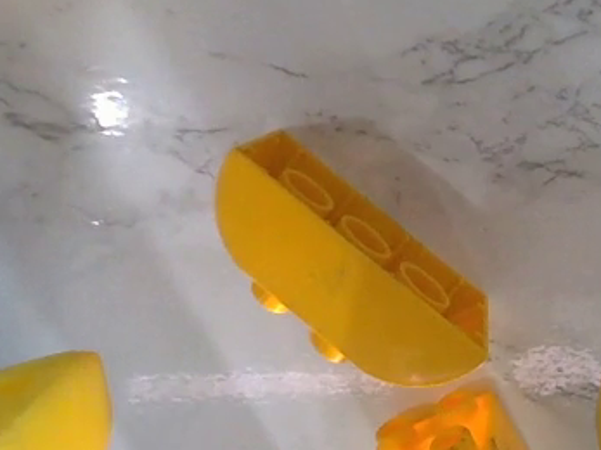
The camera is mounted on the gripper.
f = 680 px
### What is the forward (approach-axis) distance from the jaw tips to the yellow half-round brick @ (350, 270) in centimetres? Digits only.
4

